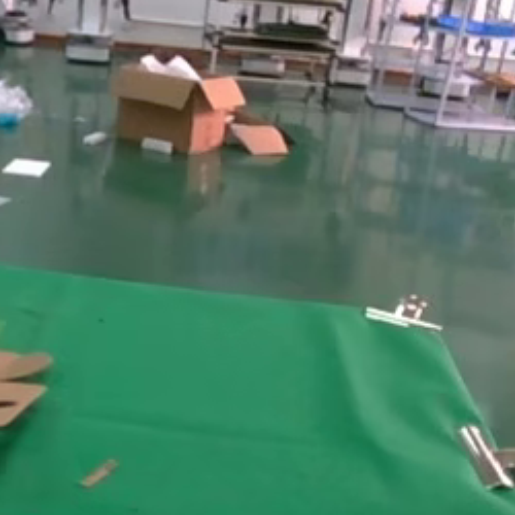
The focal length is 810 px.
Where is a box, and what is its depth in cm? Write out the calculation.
Pixel: (161, 106)
Opposite edges: (117, 104), (228, 117)
Apparent size = sqrt((228 - 117)**2 + (117 - 104)**2) = 112 px
Real size ~ 63.4 cm
Depth = focal length * real size / apparent size = 810 * 63.4 / 112 = 458.5 cm
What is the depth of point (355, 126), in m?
5.55
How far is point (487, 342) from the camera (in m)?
2.70
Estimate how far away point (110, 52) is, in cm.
693.0
